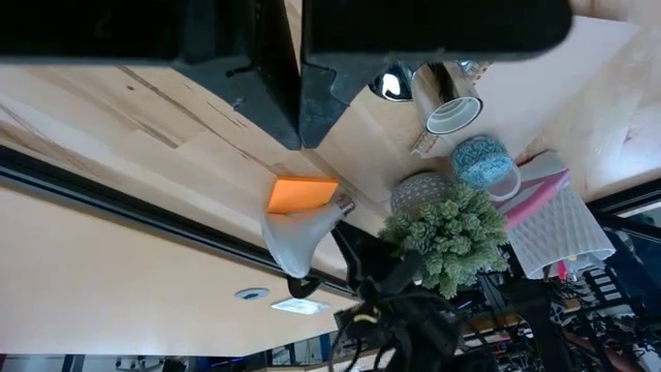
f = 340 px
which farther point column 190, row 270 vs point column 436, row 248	Point column 190, row 270.
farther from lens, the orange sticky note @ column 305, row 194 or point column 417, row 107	The orange sticky note @ column 305, row 194.
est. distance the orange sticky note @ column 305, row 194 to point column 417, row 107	0.213 meters.
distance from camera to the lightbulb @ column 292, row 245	0.408 meters.
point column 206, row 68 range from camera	0.058 meters.
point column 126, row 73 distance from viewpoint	0.248 meters.
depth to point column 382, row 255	0.404 meters.
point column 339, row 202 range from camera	0.443 meters.
